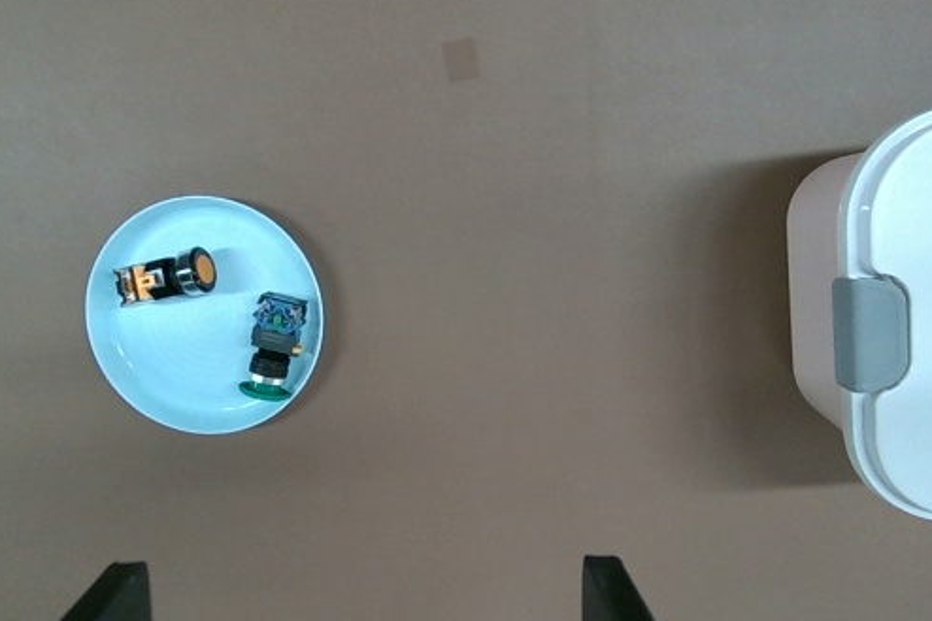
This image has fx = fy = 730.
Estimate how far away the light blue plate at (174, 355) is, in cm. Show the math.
Actual size ≈ 18.4 cm
Opposite edges: (123, 396), (285, 234)
Size in pixels = √((285 - 123)² + (396 - 234)²) = 229 px
Distance from the camera = focal length · actual size / size in pixels = 730 · 18.4 / 229 = 58.7 cm
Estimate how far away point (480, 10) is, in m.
0.535
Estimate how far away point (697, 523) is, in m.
0.581
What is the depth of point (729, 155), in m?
0.541
